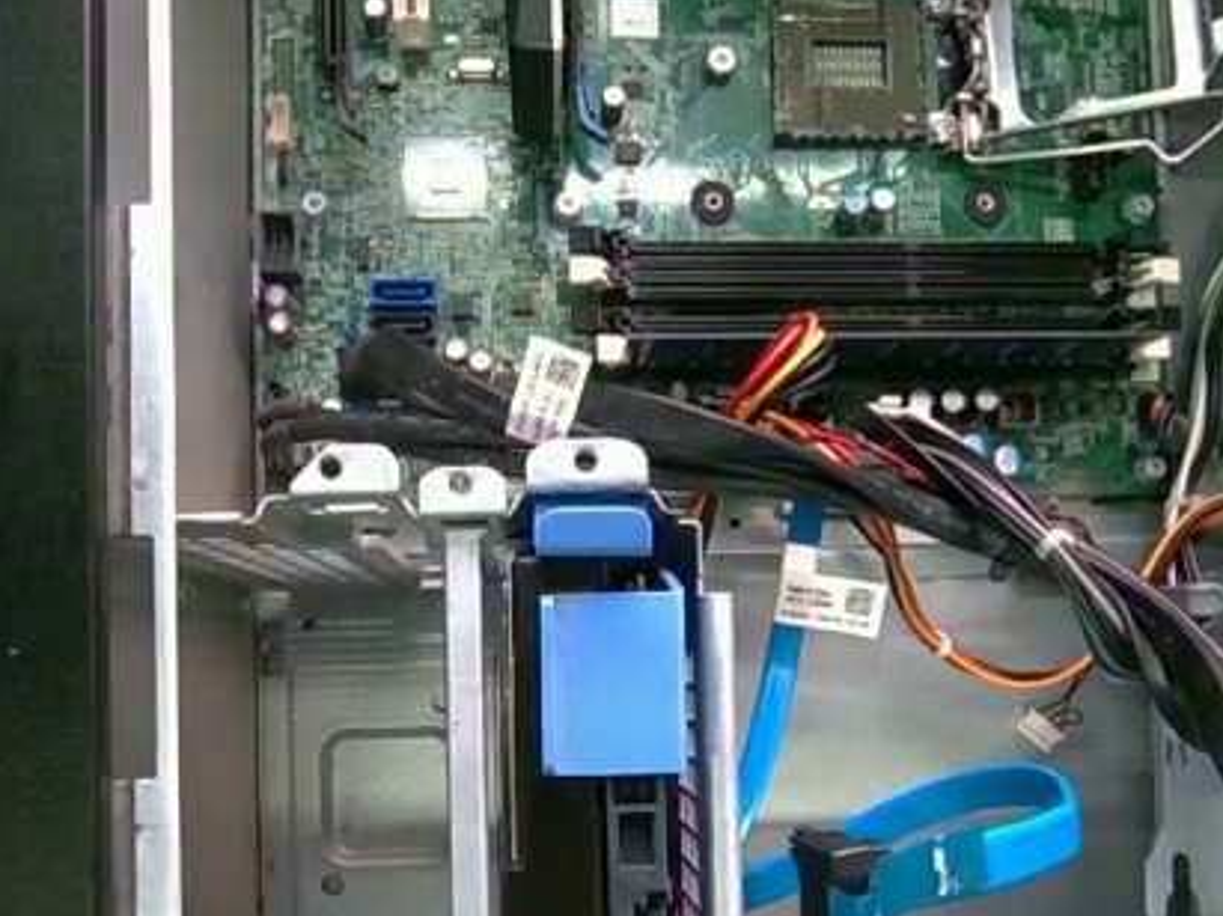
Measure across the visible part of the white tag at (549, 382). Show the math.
True size ≈ 2.0 cm
Opposite edges: (532, 440), (561, 346)
Size in the image = √((561 - 532)² + (440 - 346)²) = 98 px
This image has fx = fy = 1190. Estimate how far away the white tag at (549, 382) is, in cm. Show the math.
Depth = focal length × true size / size in the image = 1190 × 2.0 / 98 = 24.3 cm
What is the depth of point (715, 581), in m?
0.323
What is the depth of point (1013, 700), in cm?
33.2
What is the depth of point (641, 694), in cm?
16.9
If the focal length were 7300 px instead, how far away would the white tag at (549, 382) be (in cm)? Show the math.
Depth = focal length × true size / size in the image = 7300 × 2.0 / 98 = 149.0 cm
